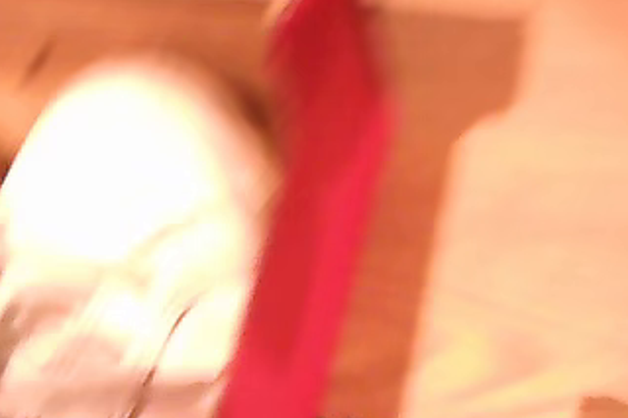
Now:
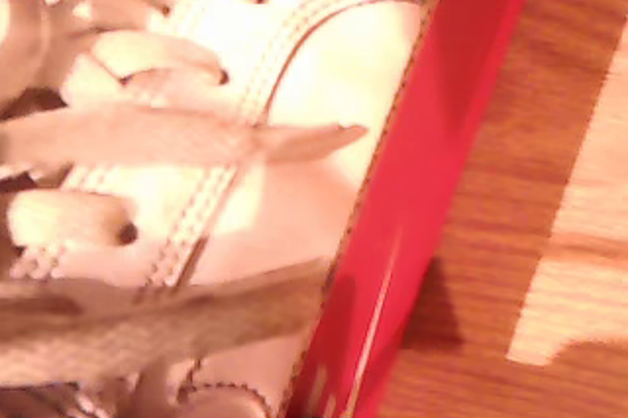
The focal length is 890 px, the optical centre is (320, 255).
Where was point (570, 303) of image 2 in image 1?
out of view
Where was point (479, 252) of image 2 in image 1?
out of view
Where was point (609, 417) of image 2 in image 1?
out of view
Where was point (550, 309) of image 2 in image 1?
out of view
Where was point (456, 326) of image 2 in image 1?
out of view
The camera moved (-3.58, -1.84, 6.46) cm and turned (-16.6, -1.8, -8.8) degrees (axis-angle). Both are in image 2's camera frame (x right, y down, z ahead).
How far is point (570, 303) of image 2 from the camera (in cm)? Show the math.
Match in image 1: out of view, so can't triangulate
Depth ≈ 19.0 cm
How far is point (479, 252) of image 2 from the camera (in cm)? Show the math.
Match in image 1: out of view, so can't triangulate
Depth ≈ 19.5 cm
